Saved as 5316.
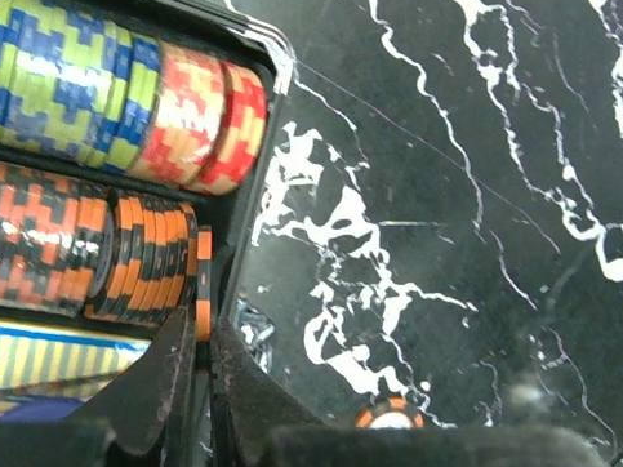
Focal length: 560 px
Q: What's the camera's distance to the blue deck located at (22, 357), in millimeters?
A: 151 millimeters
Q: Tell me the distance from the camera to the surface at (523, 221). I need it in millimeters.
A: 284 millimeters
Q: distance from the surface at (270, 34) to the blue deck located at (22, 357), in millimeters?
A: 121 millimeters
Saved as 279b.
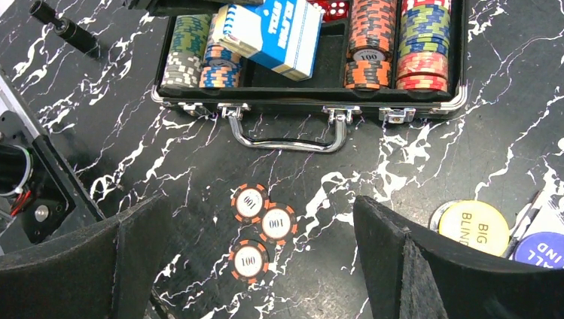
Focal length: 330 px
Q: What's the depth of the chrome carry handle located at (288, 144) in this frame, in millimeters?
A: 316 millimeters
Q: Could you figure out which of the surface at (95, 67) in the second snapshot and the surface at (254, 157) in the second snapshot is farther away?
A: The surface at (95, 67) in the second snapshot
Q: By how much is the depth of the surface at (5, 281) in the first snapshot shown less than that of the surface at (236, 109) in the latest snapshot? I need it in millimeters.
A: 182 millimeters
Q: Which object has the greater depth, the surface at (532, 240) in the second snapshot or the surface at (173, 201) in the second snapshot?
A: The surface at (173, 201) in the second snapshot
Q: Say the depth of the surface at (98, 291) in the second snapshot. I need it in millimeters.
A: 88 millimeters
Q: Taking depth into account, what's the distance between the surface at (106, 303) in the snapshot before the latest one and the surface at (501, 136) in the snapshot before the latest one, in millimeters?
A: 193 millimeters
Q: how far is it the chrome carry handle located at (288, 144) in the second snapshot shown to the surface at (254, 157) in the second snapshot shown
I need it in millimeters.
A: 39 millimeters
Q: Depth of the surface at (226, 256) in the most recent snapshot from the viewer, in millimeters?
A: 315 millimeters
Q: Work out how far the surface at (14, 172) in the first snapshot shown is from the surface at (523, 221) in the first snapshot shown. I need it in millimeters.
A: 229 millimeters
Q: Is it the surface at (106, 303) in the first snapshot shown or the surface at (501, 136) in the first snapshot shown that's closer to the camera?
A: The surface at (106, 303) in the first snapshot shown
